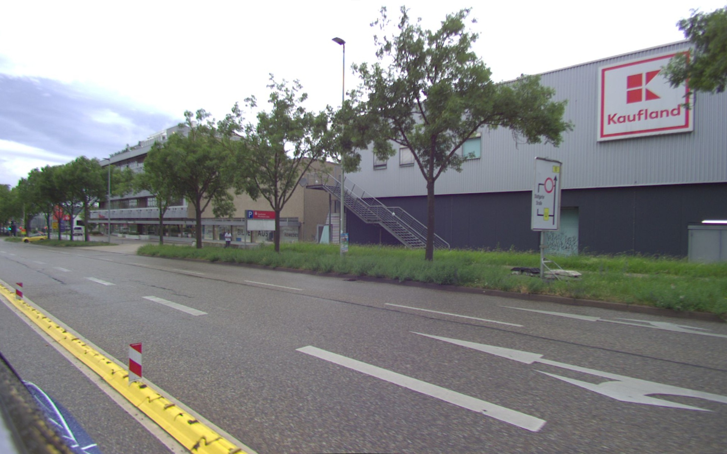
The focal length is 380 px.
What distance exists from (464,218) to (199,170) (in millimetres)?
18192

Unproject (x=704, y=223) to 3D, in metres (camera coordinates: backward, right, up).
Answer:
(-18.24, 16.73, 0.13)

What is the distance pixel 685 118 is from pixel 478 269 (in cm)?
1590

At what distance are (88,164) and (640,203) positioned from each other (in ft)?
182

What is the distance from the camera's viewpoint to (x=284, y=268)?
16.3m

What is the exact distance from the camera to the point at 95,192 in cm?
4674

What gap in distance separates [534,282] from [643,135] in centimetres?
1583

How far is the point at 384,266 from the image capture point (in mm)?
12802

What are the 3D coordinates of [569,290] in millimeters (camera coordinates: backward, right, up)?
(-8968, 5024, -1495)

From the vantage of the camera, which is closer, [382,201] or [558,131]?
[558,131]

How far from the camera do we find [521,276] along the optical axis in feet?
33.2

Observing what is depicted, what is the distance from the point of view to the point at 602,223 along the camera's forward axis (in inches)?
826

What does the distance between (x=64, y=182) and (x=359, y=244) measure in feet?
136

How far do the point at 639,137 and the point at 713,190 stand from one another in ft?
13.1

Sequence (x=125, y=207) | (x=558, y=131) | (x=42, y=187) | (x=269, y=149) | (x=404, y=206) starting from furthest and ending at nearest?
(x=125, y=207)
(x=42, y=187)
(x=404, y=206)
(x=269, y=149)
(x=558, y=131)

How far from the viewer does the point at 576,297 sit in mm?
8616

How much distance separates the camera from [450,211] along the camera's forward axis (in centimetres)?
2715

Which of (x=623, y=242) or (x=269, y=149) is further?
(x=623, y=242)

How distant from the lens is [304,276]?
1350 cm

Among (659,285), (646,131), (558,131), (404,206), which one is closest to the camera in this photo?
(659,285)

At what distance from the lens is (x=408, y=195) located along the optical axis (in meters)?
29.5

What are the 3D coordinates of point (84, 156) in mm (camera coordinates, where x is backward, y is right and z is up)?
(-46999, -34015, 8398)

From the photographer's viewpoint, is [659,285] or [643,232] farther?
[643,232]
